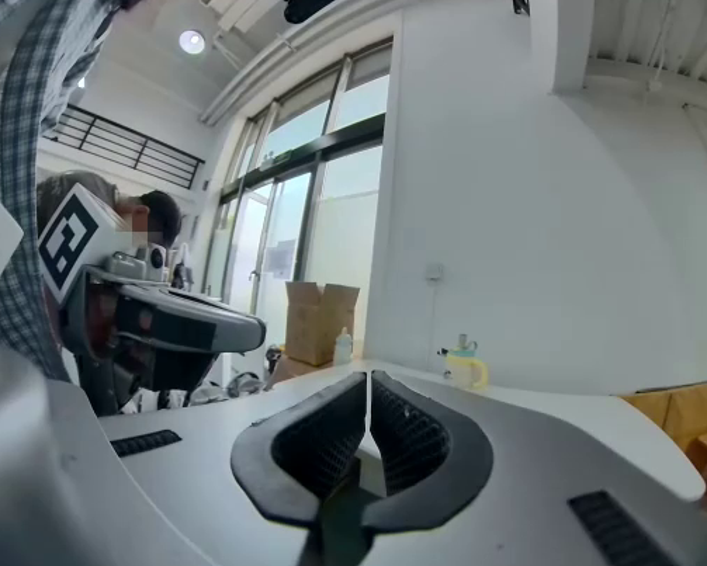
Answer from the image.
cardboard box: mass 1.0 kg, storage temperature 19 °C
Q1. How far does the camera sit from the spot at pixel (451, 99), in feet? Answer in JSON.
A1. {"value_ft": 3.4}

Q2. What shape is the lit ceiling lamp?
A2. The lamp is round.

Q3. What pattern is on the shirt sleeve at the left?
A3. It has a plaid pattern.

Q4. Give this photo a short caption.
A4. Gripper over a white table

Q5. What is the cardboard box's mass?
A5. The cardboard box's mass is 1.0 kg.

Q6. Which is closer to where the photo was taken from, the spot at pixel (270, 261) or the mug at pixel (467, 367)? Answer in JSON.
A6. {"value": "mug at pixel (467, 367)"}

